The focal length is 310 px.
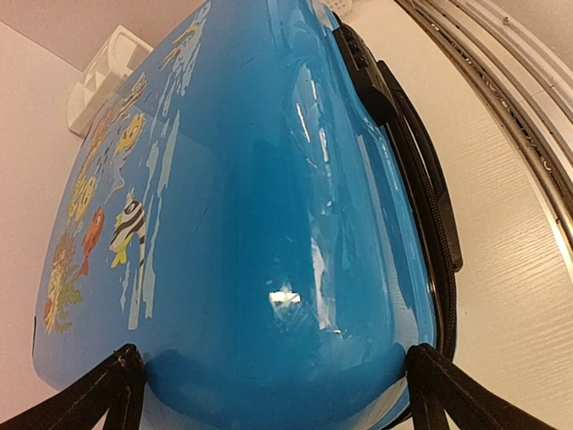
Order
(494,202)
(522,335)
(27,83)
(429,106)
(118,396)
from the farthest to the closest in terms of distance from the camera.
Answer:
(27,83) → (429,106) → (494,202) → (522,335) → (118,396)

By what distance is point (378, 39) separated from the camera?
41.5 centimetres

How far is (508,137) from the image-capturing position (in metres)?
0.251

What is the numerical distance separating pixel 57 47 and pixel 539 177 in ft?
3.419

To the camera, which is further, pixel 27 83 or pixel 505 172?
pixel 27 83

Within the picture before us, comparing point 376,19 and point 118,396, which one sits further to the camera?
point 376,19

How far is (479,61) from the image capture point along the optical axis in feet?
0.952

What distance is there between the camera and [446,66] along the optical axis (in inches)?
12.80

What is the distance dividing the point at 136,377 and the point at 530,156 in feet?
1.161

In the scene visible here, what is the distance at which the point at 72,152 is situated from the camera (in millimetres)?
614

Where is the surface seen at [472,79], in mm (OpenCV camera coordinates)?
(239, -160, 299)

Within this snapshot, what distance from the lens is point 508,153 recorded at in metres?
0.246

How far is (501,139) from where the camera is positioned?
0.834 ft

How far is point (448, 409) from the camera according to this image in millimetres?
64

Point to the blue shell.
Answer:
[268, 224]

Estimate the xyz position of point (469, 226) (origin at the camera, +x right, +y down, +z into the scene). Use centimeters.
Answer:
(18.2, 1.6, 25.1)

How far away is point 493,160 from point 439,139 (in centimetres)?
6.8

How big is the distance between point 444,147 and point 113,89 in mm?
623
